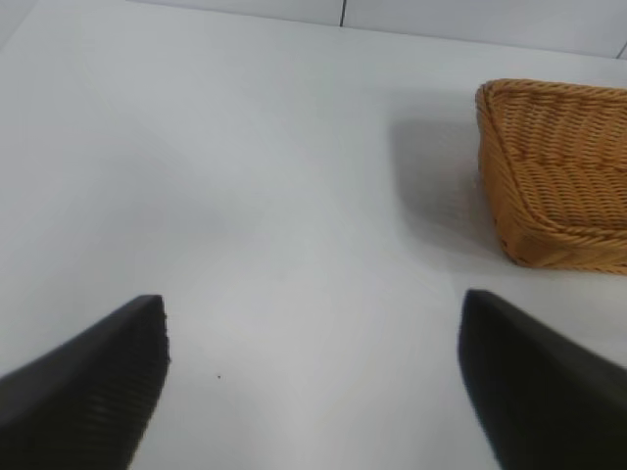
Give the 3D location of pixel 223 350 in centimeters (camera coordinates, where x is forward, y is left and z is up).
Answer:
(37.5, 7.1, -9.5)

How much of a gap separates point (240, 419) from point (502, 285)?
244 millimetres

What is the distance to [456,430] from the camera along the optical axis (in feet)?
1.168

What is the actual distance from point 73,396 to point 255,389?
29.4 cm

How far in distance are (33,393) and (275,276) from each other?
1.134 feet

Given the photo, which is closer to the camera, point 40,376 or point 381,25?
point 40,376

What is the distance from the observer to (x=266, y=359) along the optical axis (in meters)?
0.374

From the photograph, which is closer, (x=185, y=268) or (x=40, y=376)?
(x=40, y=376)

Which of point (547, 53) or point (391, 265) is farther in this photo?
point (547, 53)

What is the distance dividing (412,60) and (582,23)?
0.226 meters

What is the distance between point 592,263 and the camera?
422mm

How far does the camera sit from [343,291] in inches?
16.47

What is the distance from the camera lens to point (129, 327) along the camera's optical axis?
0.333 ft

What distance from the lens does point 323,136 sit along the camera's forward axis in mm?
535

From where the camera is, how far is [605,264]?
42.4cm

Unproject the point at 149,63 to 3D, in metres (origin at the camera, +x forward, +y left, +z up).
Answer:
(0.578, 0.193, 0.181)

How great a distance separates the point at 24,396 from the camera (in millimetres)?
74

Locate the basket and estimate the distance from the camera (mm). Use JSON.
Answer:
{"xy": [558, 167], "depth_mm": 526}
